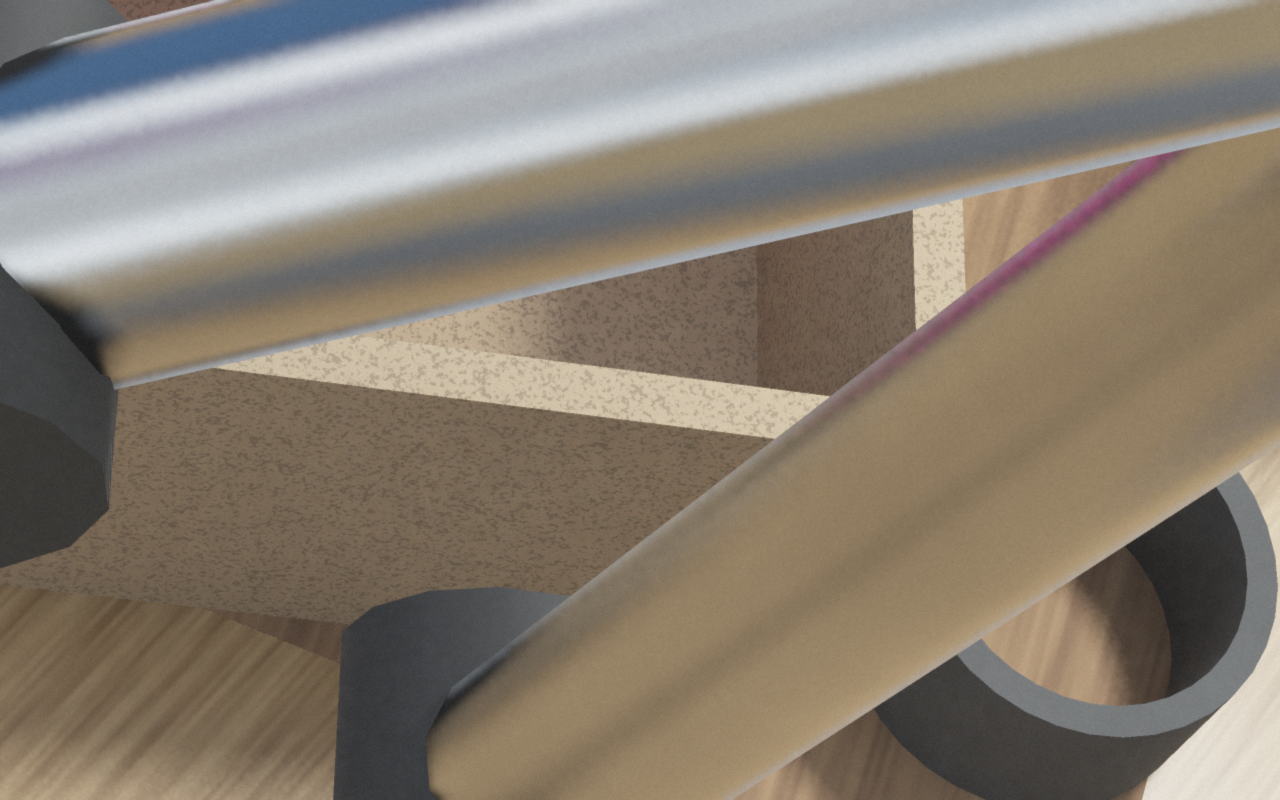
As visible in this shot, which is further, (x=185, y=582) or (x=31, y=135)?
(x=185, y=582)

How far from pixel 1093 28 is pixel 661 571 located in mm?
228

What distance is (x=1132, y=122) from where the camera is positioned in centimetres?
53.1

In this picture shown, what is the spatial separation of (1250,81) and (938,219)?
421 mm

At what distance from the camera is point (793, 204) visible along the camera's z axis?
542mm

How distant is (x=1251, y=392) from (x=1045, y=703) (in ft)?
1.23

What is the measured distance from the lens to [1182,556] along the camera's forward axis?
1044mm

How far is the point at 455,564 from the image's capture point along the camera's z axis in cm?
96.9

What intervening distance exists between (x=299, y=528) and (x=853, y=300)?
0.447 ft

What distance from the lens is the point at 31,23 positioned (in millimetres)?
574

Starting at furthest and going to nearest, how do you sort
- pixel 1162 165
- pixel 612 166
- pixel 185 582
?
pixel 185 582 → pixel 1162 165 → pixel 612 166

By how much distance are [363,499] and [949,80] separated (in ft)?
1.40

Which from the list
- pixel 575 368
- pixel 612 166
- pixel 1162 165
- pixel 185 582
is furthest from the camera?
pixel 185 582

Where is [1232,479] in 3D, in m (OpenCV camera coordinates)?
(0.140, 0.019, 1.023)

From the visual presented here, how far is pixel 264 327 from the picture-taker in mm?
561

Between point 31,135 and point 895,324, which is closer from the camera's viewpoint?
point 31,135

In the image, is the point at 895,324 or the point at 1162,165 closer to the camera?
the point at 1162,165

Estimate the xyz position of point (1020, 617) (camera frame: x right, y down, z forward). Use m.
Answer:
(0.092, 0.053, 1.047)

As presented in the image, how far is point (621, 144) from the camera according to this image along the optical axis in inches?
21.15

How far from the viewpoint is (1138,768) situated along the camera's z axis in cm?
101.2

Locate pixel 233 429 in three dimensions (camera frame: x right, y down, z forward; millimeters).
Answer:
(-85, 6, 908)

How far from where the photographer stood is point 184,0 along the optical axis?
1056 mm

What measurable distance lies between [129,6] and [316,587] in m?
0.16
